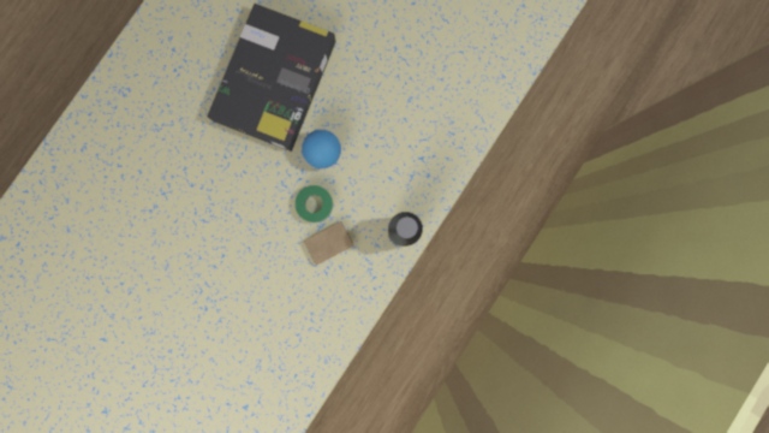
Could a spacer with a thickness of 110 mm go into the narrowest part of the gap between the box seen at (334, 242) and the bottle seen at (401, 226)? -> no
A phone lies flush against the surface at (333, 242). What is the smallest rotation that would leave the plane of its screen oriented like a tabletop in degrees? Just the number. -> 0
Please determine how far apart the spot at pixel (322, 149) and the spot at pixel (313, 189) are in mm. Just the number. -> 78
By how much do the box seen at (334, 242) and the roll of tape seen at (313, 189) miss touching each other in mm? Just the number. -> 16
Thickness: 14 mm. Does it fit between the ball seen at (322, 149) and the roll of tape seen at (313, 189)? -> yes
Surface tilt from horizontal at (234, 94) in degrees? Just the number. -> 0
